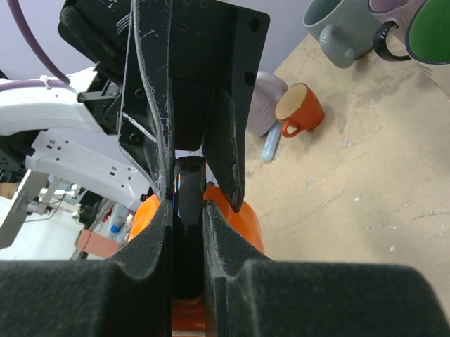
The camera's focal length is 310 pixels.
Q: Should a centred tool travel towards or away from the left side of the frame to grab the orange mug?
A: away from
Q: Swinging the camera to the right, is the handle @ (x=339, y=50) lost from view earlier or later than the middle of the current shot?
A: later
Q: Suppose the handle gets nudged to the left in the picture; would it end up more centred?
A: yes
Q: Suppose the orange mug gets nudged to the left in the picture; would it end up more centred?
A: yes
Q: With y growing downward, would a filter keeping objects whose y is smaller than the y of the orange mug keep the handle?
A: yes
